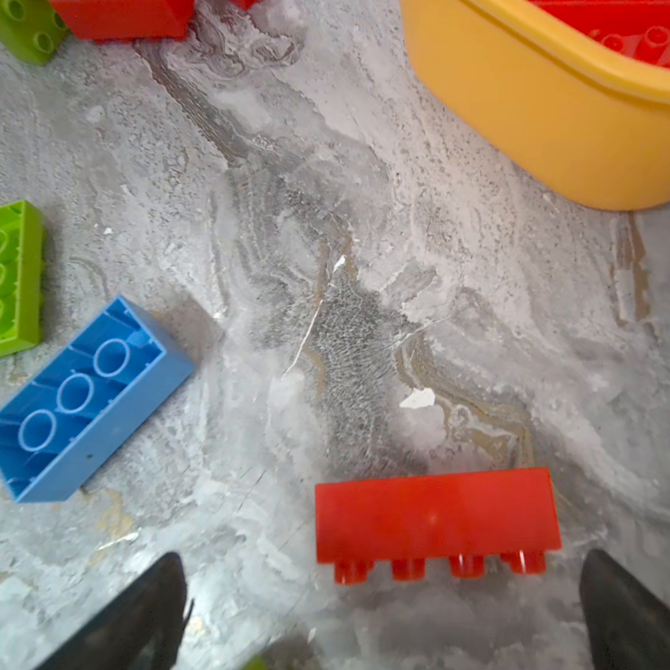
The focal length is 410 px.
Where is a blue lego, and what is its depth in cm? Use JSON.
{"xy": [88, 400], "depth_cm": 14.4}
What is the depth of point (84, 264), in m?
0.190
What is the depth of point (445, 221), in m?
0.173
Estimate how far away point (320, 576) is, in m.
0.138
